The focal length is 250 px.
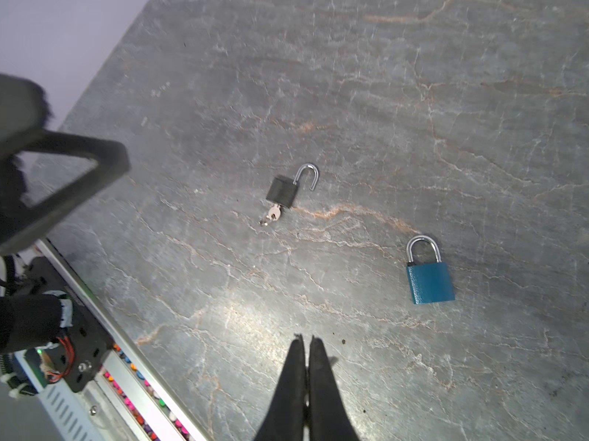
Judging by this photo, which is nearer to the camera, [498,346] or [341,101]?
[498,346]

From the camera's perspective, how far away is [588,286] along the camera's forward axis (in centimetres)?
21.4

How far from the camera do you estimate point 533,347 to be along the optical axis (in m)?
0.218

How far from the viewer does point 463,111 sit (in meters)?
0.272

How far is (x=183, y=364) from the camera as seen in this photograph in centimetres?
30.9

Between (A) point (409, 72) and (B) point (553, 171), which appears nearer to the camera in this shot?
(B) point (553, 171)

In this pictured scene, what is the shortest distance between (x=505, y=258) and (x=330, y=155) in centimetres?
20.9

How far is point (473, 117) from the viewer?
0.878 feet

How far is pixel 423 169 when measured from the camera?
0.894 feet

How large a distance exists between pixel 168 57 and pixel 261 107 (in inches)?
8.28

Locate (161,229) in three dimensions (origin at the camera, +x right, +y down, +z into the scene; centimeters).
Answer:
(-18.5, 1.2, 35.5)

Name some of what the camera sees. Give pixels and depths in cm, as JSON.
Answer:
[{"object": "blue lock", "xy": [430, 283], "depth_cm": 23.7}, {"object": "black lock", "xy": [283, 191], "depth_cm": 30.0}, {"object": "grey stone counter", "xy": [482, 114], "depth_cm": 26.5}]

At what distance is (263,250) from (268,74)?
238 millimetres

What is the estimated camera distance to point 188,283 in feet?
1.075

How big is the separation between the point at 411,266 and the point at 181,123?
0.371m

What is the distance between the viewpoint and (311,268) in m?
0.287

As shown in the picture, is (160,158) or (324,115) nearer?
(324,115)

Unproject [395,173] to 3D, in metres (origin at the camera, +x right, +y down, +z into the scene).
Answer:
(0.118, -0.051, 0.280)
